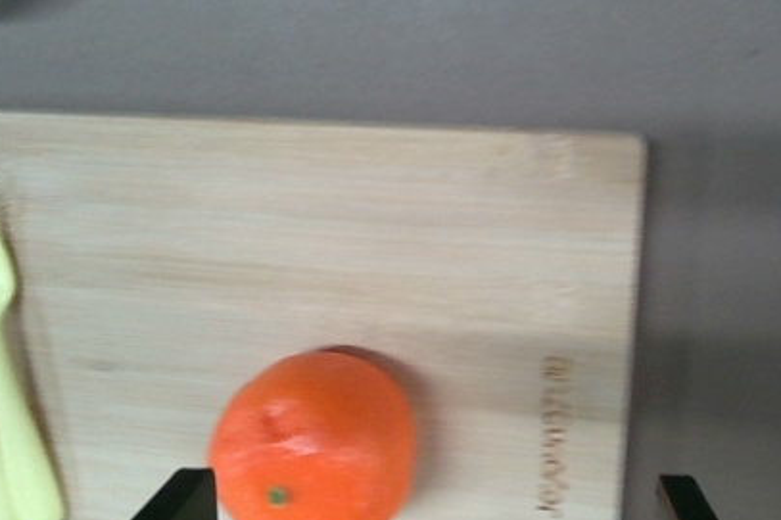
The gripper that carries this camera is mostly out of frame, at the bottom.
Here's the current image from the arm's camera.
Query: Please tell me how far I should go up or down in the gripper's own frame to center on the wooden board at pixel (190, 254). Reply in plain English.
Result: That's 0.042 meters up, gripper frame.
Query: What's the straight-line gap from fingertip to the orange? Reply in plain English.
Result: About 0.100 meters from the orange.
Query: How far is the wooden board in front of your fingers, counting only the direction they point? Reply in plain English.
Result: 0.141 meters from the fingertips.
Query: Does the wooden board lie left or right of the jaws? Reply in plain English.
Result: Going by the photo, left.
